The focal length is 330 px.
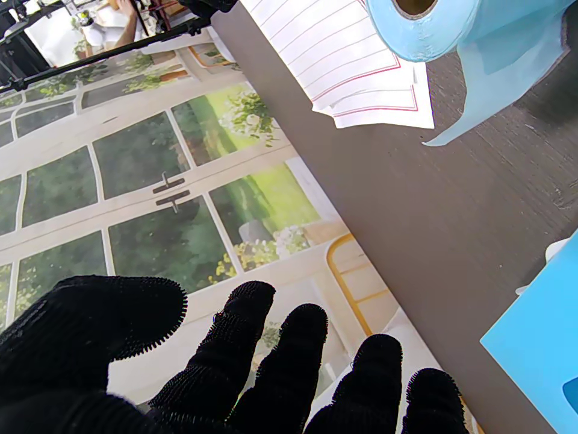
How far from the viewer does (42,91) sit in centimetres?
89.5

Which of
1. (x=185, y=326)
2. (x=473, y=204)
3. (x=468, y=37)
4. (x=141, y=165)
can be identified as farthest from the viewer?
(x=141, y=165)

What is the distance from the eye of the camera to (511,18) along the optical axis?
0.161m

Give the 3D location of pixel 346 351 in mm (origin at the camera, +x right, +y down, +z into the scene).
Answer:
(83, 199, 495)

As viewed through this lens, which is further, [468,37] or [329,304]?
[329,304]

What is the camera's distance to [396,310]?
540mm

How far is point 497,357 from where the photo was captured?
247 mm

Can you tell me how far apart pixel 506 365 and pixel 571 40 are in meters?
0.197

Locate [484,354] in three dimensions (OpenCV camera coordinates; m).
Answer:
(0.208, 0.148, 0.375)

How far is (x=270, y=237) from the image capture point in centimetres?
58.9

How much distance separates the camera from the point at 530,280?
0.895ft

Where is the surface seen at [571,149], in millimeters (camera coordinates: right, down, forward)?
(156, -37, 205)

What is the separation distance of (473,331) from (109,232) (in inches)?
23.58

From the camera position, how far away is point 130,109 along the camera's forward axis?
819mm

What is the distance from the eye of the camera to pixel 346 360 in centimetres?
48.7

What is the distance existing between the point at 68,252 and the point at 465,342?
2.152 ft

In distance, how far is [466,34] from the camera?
0.156 m

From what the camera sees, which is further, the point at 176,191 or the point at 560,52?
the point at 176,191

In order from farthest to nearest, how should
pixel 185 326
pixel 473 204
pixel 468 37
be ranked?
pixel 185 326 > pixel 473 204 > pixel 468 37

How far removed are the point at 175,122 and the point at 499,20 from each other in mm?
732

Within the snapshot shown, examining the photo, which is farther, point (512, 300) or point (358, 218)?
point (358, 218)

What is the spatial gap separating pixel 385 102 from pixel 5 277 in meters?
0.707

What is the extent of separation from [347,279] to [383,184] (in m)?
0.196
